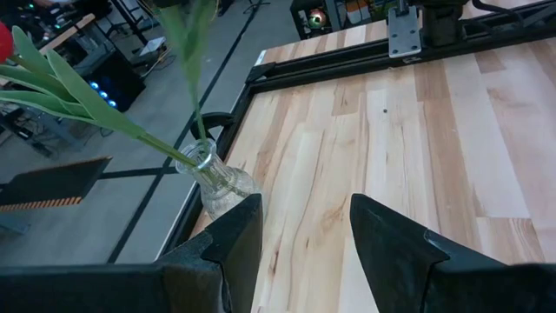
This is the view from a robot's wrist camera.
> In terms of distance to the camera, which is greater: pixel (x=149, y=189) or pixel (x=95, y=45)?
Pixel (x=95, y=45).
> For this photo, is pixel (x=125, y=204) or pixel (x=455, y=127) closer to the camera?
Pixel (x=455, y=127).
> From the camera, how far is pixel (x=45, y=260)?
1.92 m.
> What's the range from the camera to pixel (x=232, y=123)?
0.54 m.
